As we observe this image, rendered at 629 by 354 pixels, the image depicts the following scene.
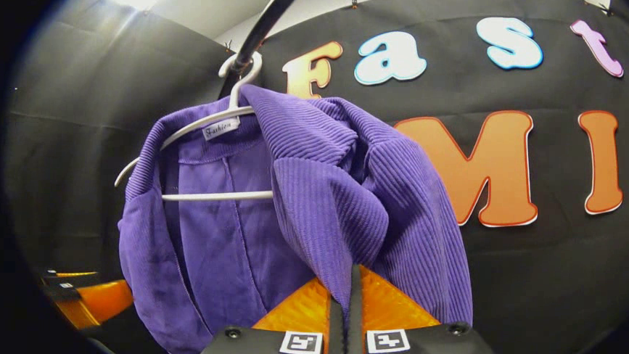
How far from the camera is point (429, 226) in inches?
5.15

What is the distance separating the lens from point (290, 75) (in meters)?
0.84

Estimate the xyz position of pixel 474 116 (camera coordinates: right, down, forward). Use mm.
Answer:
(392, -169, 463)

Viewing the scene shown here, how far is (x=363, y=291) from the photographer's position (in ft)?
0.35

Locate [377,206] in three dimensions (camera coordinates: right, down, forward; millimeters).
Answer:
(39, 21, 142)

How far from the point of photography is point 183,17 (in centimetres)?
133.8

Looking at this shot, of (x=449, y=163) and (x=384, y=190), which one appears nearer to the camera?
(x=384, y=190)

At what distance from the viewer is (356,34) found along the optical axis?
68.7 cm

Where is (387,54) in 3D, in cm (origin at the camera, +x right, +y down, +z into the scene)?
(21.9, -43.7, 61.1)

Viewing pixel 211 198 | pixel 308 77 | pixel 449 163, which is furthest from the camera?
pixel 308 77

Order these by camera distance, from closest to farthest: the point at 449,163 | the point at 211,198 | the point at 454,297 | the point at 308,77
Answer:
1. the point at 454,297
2. the point at 211,198
3. the point at 449,163
4. the point at 308,77

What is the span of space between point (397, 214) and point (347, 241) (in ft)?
0.13

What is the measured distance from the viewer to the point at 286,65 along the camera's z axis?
2.829 ft

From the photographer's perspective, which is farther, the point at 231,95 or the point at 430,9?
the point at 430,9

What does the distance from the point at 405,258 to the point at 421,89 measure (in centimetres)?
57.8

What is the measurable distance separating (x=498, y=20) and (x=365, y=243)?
83.2cm

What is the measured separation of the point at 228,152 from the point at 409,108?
0.50 m

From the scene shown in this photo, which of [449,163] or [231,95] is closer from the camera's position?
[231,95]

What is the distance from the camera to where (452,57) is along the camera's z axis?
0.49 m

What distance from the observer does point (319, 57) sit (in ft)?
2.51

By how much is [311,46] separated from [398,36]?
14.16 inches

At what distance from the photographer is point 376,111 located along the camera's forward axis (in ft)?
2.05

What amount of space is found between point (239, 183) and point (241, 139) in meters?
0.06
